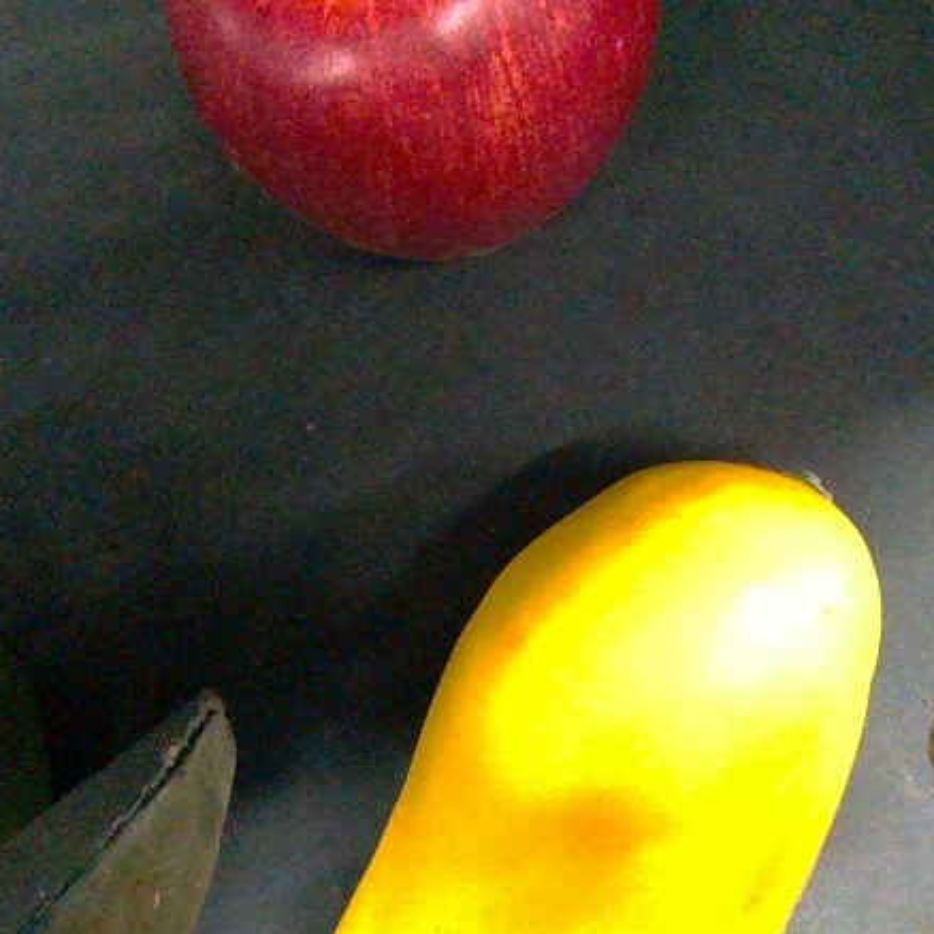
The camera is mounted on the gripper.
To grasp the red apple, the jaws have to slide left.
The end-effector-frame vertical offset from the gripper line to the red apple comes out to 2.4 in up.
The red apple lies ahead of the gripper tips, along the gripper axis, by 2.4 in.
